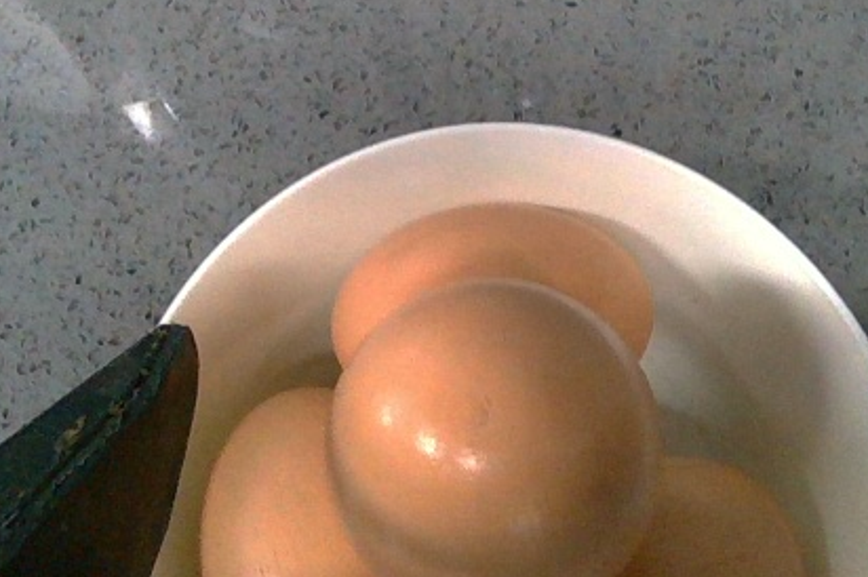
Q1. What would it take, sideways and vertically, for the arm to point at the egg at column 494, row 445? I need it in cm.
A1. Slide 0.4 cm left and 0.1 cm down.

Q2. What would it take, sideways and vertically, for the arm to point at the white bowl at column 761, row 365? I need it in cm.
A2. Slide 4.3 cm right and 2.9 cm down.

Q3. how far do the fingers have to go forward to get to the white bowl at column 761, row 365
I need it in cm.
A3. Around 2.9 cm forward.

